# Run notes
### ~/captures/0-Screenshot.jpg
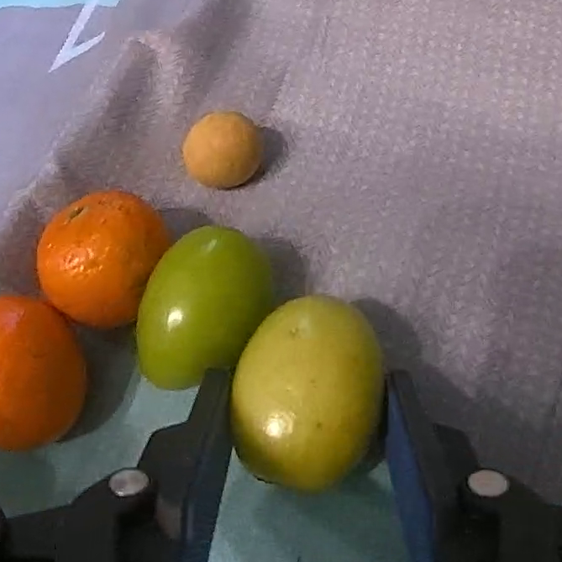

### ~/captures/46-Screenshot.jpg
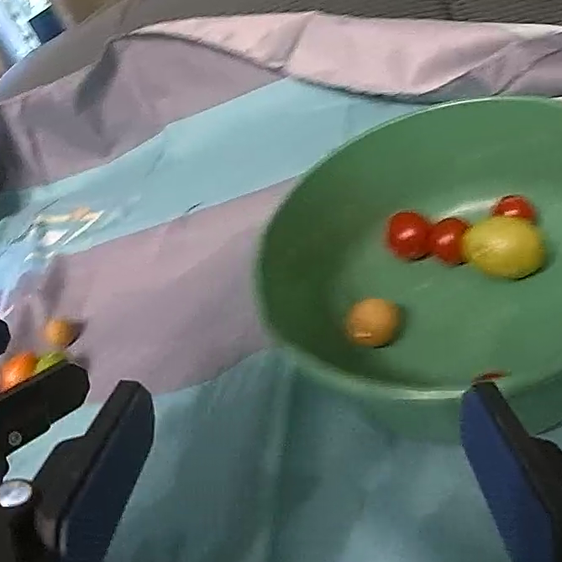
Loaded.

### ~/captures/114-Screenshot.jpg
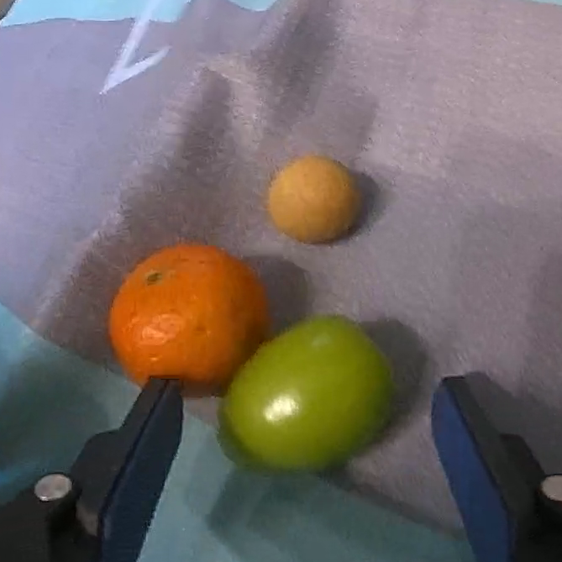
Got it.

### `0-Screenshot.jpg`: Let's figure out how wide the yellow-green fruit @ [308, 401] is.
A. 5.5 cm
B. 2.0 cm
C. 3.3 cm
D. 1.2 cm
C.

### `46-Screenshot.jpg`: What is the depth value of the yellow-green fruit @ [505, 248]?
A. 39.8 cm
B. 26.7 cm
B.

